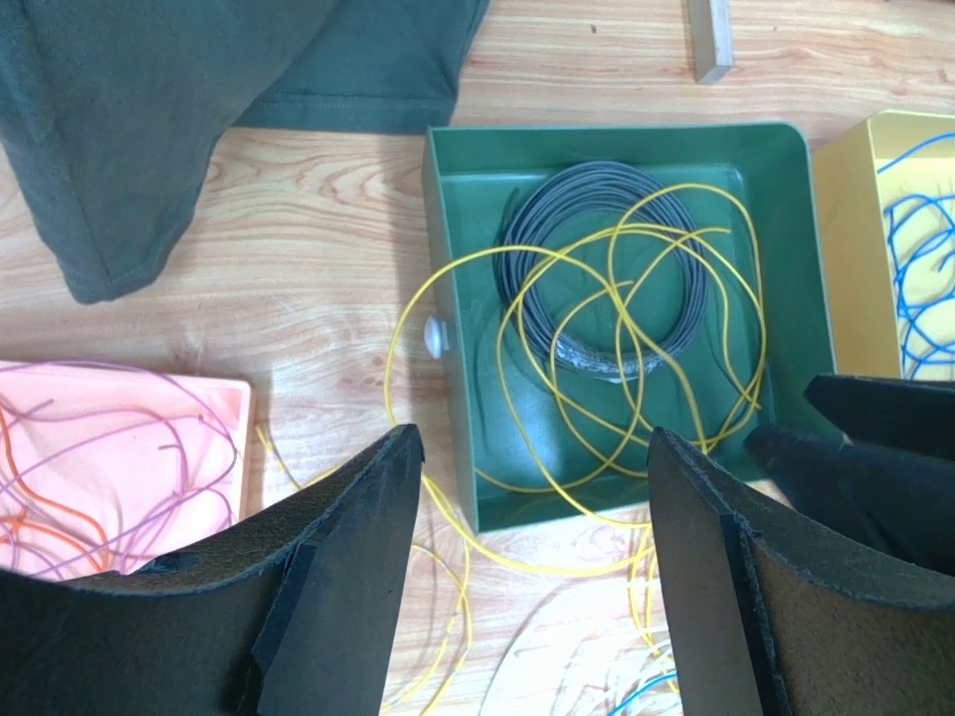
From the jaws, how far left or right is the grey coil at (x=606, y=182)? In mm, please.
37 mm to the right, more or less.
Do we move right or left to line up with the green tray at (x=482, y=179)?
Left!
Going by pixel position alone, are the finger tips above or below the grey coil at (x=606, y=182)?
In the picture, the finger tips are below the grey coil at (x=606, y=182).
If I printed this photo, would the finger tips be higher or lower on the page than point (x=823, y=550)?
In the photo, the finger tips appear higher than point (x=823, y=550).
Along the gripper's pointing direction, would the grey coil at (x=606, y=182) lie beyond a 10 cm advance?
Yes.
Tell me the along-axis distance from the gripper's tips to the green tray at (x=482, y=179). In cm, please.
About 22.3 cm, forward only.
